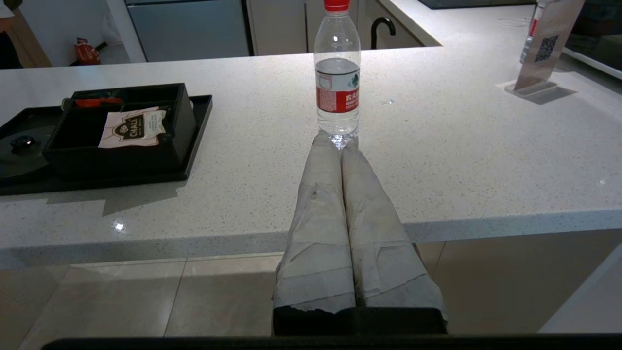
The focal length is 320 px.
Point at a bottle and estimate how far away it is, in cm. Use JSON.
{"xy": [337, 43], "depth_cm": 39.9}
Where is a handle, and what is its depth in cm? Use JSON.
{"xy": [381, 20], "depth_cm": 110.3}
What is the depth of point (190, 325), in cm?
120.6
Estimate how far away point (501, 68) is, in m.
0.70
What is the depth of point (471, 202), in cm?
39.0
